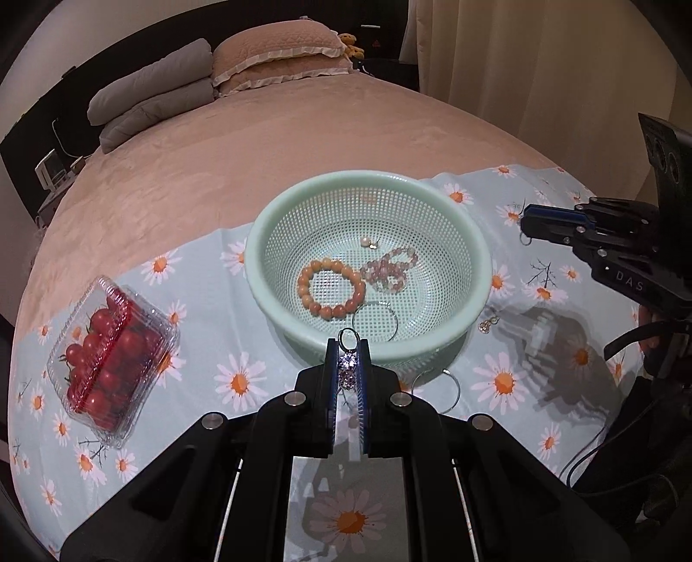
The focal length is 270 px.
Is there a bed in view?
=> Yes.
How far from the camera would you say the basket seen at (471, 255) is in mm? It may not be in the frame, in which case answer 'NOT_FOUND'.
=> 221 mm.
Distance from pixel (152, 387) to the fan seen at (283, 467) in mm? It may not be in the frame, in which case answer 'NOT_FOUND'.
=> NOT_FOUND
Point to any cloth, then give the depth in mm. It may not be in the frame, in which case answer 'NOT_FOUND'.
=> (207, 384), 211 mm
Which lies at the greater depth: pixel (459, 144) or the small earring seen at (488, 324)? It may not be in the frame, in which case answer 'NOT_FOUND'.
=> Pixel (459, 144).
